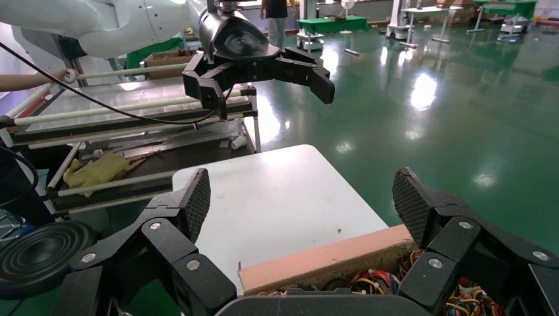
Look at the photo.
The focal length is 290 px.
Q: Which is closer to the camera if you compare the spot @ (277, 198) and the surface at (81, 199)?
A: the spot @ (277, 198)
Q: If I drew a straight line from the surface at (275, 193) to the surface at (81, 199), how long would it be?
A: ~117.5 cm
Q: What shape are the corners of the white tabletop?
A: Rounded
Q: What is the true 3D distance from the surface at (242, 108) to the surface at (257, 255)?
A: ~83.7 cm
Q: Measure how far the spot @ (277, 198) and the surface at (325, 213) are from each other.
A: ~16.4 cm
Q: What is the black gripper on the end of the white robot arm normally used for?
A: It is used for grasping and holding objects.
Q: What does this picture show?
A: A robot gripper's fingers are over a white table and a box of coloured wires, with another robot arm and a metal rack nearby in a large room with a shiny green floor.
